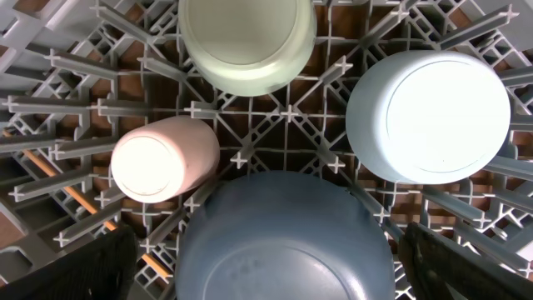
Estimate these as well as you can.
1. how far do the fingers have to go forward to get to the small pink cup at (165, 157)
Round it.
approx. 10 centimetres
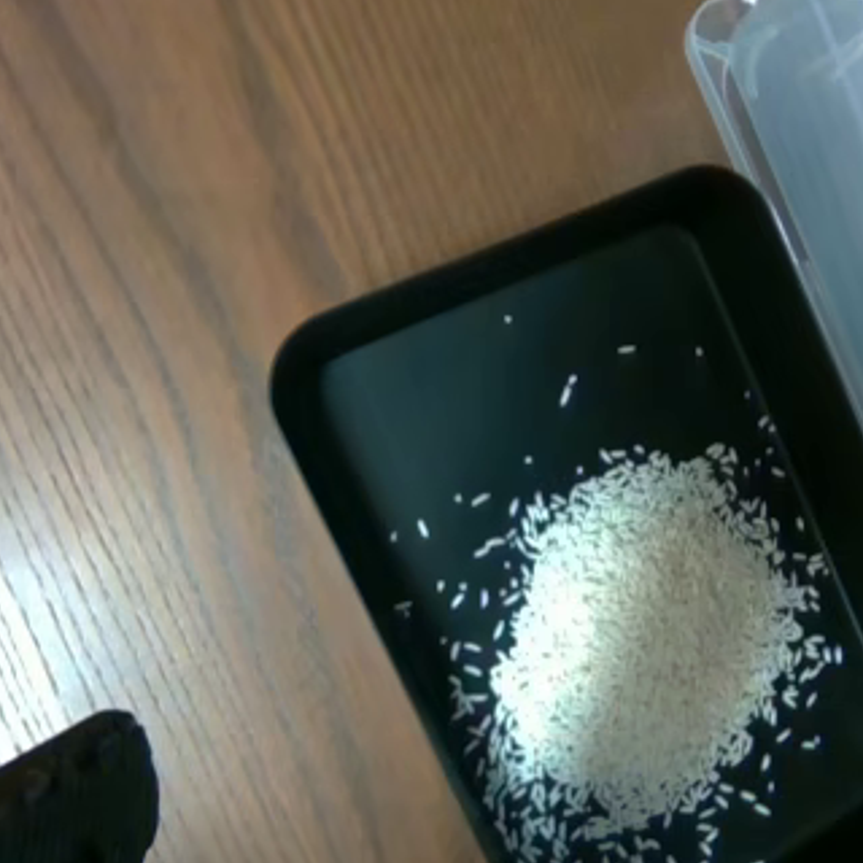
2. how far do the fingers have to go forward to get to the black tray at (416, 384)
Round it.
approx. 22 centimetres
